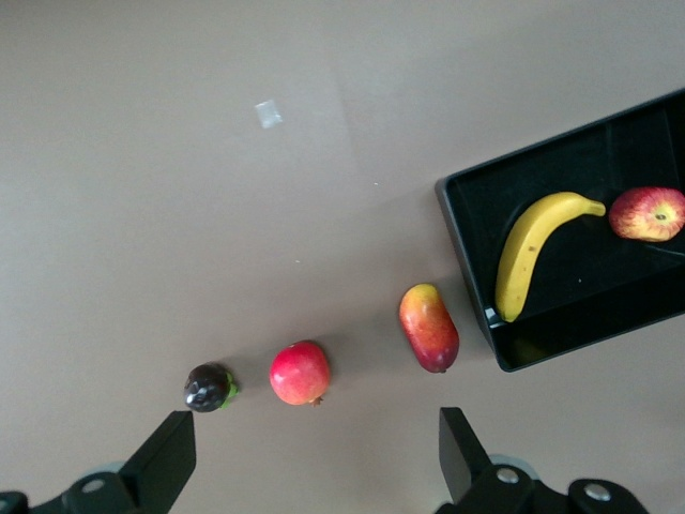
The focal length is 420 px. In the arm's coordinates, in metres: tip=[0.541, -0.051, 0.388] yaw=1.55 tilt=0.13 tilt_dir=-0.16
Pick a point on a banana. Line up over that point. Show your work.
Banana: pixel (523, 257)
Spot straight below the gripper: (343, 243)
Gap right in the image ≈ 0.225 m
Gap up in the image ≈ -0.016 m
Image right, in the arm's axes = (cos(yaw), sin(yaw)) = (cos(1.55), sin(1.55)) = (0.021, 1.000)
Image up, in the arm's axes = (-sin(yaw), cos(yaw)) = (-1.000, 0.021)
Move = gap right × image right + gap up × image up = 0.225 × (0.021, 1.000) + (-0.016) × (-1.000, 0.021) = (0.021, 0.225) m
New position = tip + move = (0.541, -0.051) + (0.021, 0.225) = (0.562, 0.174) m
Distance to move = √(0.021² + 0.225²) = 0.226 m
Lined up before the move (within 0.02 m)? 0.226 ≥ 0.02, so no
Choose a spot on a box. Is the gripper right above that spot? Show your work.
Box: pixel (584, 341)
Spot straight below the gripper: (343, 243)
Gap right in the image ≈ 0.280 m
Gap up in the image ≈ -0.104 m
Image right, in the arm's axes = (cos(yaw), sin(yaw)) = (cos(1.55), sin(1.55)) = (0.021, 1.000)
Image up, in the arm's axes = (-sin(yaw), cos(yaw)) = (-1.000, 0.021)
Move = gap right × image right + gap up × image up = 0.280 × (0.021, 1.000) + (-0.104) × (-1.000, 0.021) = (0.110, 0.278) m
New position = tip + move = (0.541, -0.051) + (0.110, 0.278) = (0.651, 0.227) m
Distance to move = √(0.110² + 0.278²) = 0.299 m
Lined up (within 0.02 m)? 0.299 ≥ 0.02, so no
